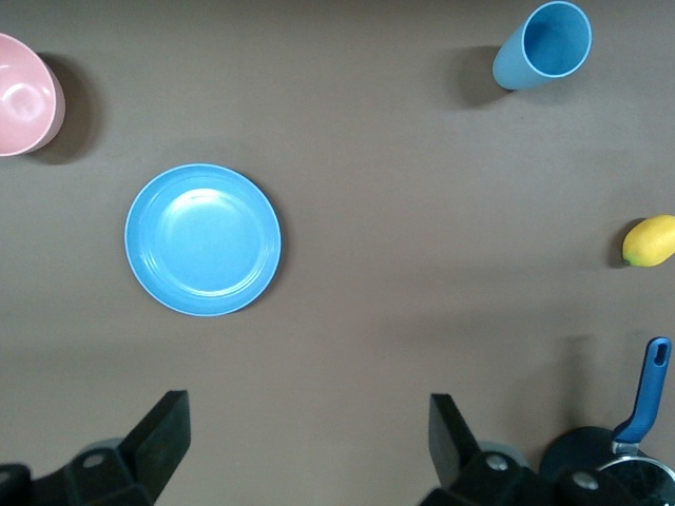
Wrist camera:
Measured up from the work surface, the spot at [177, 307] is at 1.6 cm.
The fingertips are 39.7 cm off the work surface.
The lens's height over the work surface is 55.1 cm.
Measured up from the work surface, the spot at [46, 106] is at 1.6 cm.
